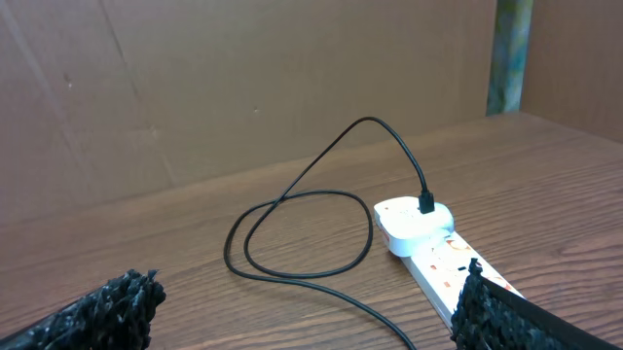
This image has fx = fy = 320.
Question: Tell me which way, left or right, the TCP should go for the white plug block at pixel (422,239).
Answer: Right

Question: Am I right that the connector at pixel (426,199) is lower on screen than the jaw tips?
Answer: No

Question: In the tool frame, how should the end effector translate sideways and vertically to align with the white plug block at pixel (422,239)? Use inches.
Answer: 4.3 inches to the right, 4.5 inches down

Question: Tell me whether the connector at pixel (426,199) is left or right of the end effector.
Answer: Right

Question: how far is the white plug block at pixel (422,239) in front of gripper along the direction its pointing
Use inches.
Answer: 7.2 inches

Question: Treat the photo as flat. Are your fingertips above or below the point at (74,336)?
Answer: Above

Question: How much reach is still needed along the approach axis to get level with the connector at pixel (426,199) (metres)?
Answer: 0.202 metres

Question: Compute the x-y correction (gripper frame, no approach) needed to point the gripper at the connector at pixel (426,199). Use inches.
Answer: 4.5 inches to the right, 3.2 inches down

